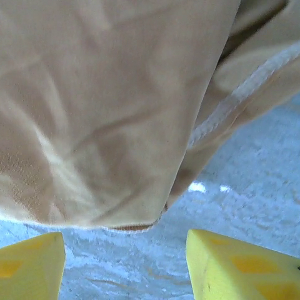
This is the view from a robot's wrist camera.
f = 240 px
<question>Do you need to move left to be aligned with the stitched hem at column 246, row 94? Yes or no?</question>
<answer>no</answer>
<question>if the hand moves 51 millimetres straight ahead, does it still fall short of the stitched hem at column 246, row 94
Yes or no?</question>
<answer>no</answer>
